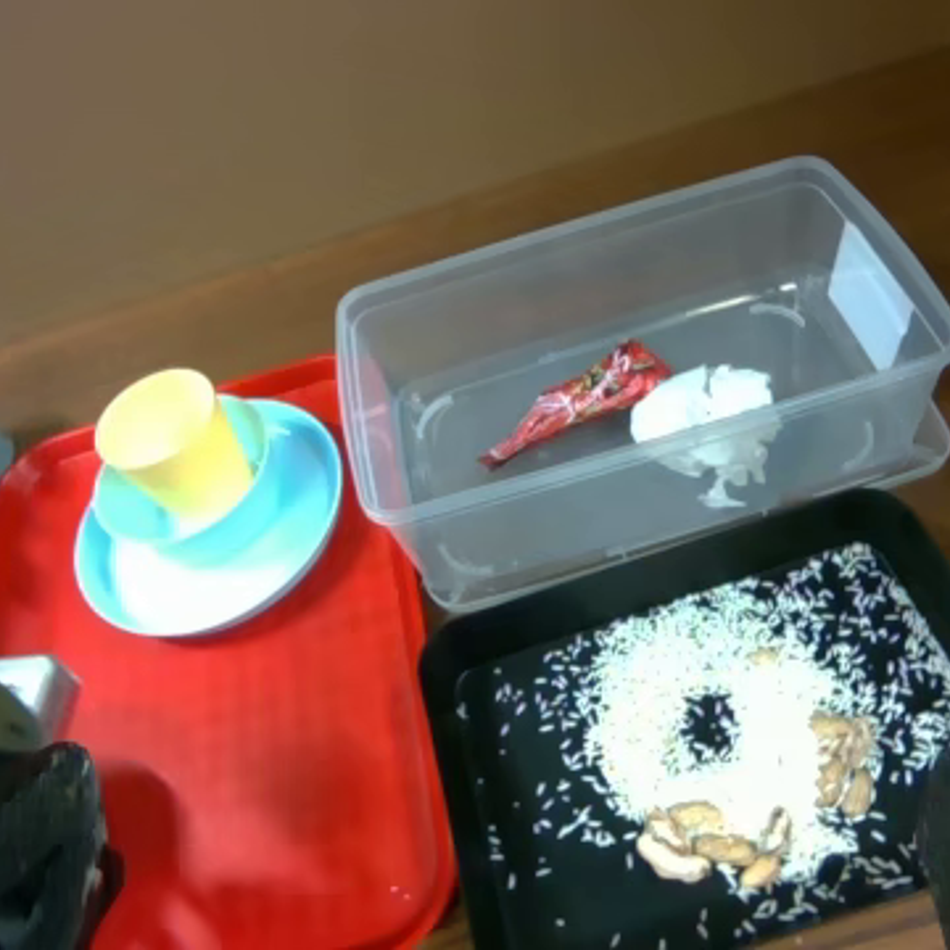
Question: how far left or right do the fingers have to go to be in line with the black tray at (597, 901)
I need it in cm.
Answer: Right: 3.9 cm.

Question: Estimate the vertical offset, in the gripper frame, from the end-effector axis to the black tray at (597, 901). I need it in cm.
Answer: Down: 27.2 cm.

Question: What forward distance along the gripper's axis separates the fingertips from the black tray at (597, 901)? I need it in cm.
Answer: Around 20.5 cm.

